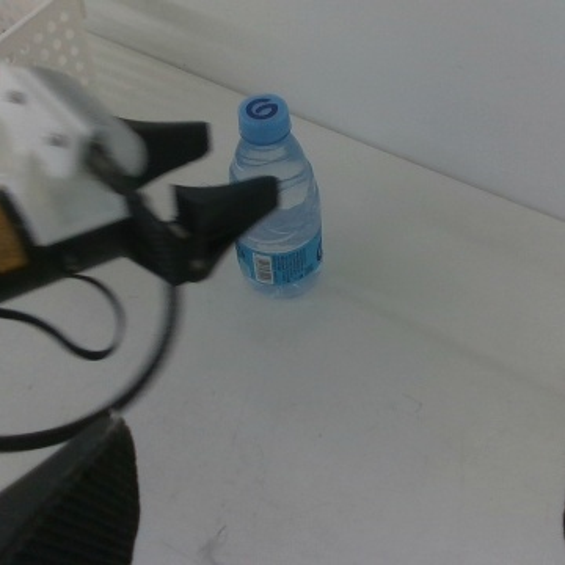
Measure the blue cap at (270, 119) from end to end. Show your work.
Real size ≈ 3.1 cm
Edges: (239, 119), (289, 119)
Size in the image = 289 − 239 = 50 px
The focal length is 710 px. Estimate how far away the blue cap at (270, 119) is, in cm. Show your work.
Distance from the camera = focal length × real size / size in the image = 710 × 3.1 / 50 = 44.0 cm
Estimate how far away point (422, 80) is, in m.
0.591
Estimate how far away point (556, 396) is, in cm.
51.6
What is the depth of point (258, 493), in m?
0.478
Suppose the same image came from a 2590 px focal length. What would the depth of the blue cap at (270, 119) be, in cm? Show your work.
Distance from the camera = focal length × real size / size in the image = 2590 × 3.1 / 50 = 160.6 cm
